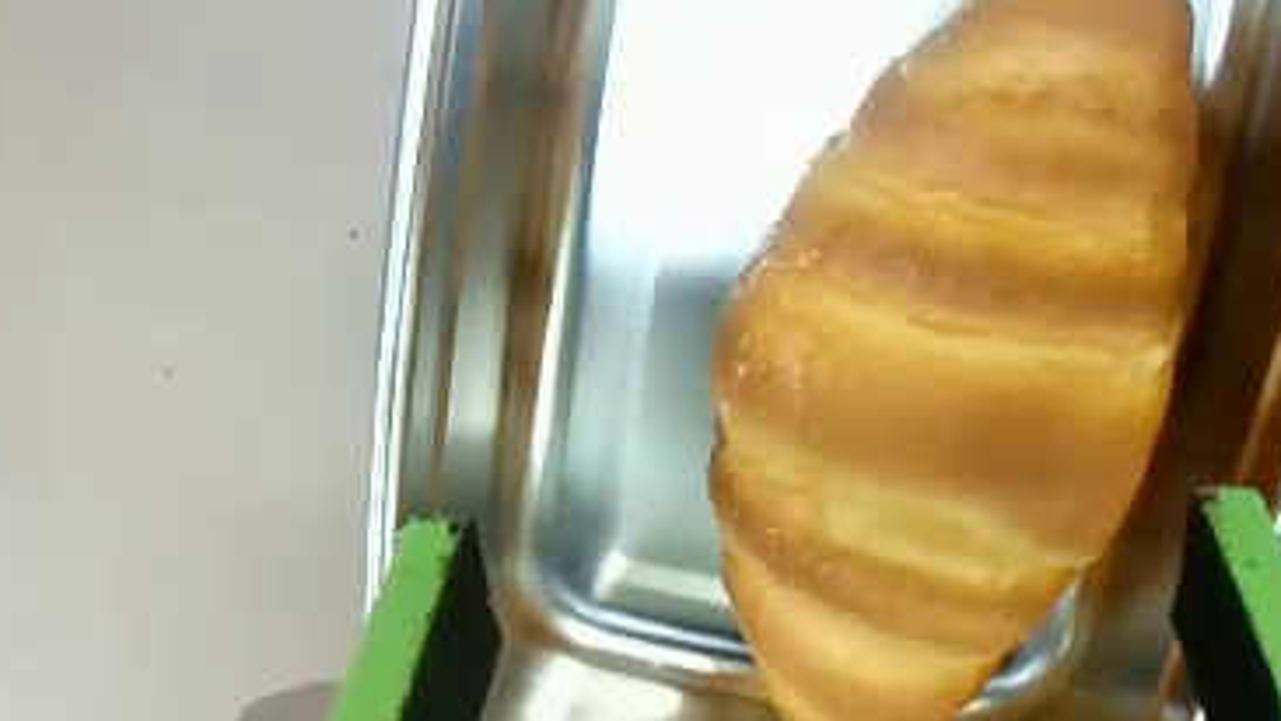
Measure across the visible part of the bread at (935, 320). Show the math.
True size ≈ 6.3 cm
Edge pixels: (782, 224), (1146, 454)
Size in the image = sqrt((1146 - 782)^2 + (454 - 224)^2) = 431 px
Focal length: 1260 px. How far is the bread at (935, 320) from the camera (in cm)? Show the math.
Distance = focal length * true size / size in the image = 1260 * 6.3 / 431 = 18.4 cm
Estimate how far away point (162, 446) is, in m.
0.236
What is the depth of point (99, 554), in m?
0.244
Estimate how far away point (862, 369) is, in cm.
17.3
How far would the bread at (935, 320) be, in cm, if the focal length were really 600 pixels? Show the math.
Distance = focal length * true size / size in the image = 600 * 6.3 / 431 = 8.8 cm
